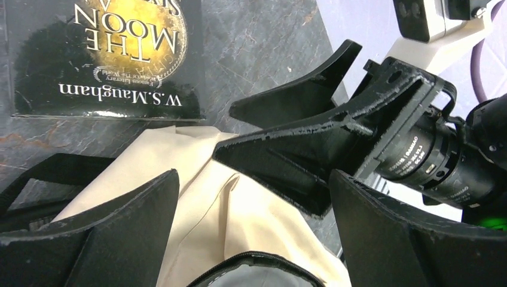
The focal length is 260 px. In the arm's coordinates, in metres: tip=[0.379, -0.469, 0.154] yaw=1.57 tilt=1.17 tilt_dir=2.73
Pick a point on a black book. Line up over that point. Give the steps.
Black book: pixel (106, 54)
Going straight down, the gripper lands at: (164, 176)
Offset right in the image ≈ -0.056 m
Offset up in the image ≈ 0.097 m
Image right, in the arm's axes = (cos(yaw), sin(yaw)) = (cos(1.57), sin(1.57)) = (0.001, 1.000)
Image up, in the arm's axes = (-sin(yaw), cos(yaw)) = (-1.000, 0.001)
Move = offset right × image right + offset up × image up = -0.056 × (0.001, 1.000) + 0.097 × (-1.000, 0.001) = (-0.097, -0.056) m
Goal = tip + move = (0.379, -0.469) + (-0.097, -0.056) = (0.282, -0.525) m
Distance to move = √((-0.097)² + (-0.056)²) = 0.112 m
Lined up to begin with (within 0.02 m)? 0.112 ≥ 0.02, so no
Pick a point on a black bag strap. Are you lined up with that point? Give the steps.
Black bag strap: pixel (71, 170)
Going straight down, the gripper lands at: (164, 176)
Offset right in the image ≈ -0.071 m
Offset up in the image ≈ 0.005 m
Image right, in the arm's axes = (cos(yaw), sin(yaw)) = (cos(1.57), sin(1.57)) = (0.001, 1.000)
Image up, in the arm's axes = (-sin(yaw), cos(yaw)) = (-1.000, 0.001)
Move = offset right × image right + offset up × image up = -0.071 × (0.001, 1.000) + 0.005 × (-1.000, 0.001) = (-0.005, -0.071) m
Goal = tip + move = (0.379, -0.469) + (-0.005, -0.071) = (0.374, -0.540) m
Distance to move = √((-0.005)² + (-0.071)²) = 0.071 m
Lined up (within 0.02 m)? 0.071 ≥ 0.02, so no
